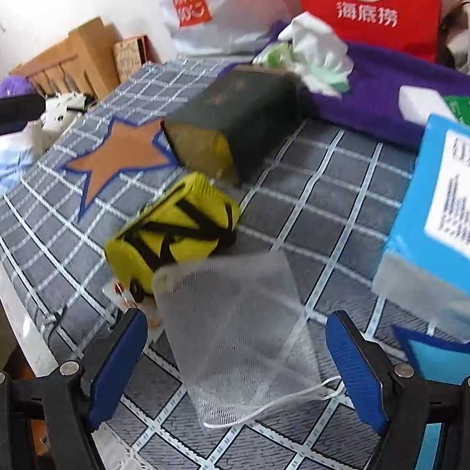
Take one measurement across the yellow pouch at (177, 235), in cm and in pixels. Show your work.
True size ≈ 10.4 cm
Edge pixels: (122, 283), (226, 194)
Size in the image = √((226 - 122)² + (283 - 194)²) = 137 px
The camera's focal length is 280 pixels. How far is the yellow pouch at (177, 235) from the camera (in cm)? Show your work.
Distance = focal length × true size / size in the image = 280 × 10.4 / 137 = 21.3 cm
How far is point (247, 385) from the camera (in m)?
0.154
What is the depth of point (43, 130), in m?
0.885
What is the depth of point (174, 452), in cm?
13.3
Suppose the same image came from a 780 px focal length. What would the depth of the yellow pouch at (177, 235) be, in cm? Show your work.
Distance = focal length × true size / size in the image = 780 × 10.4 / 137 = 59.2 cm
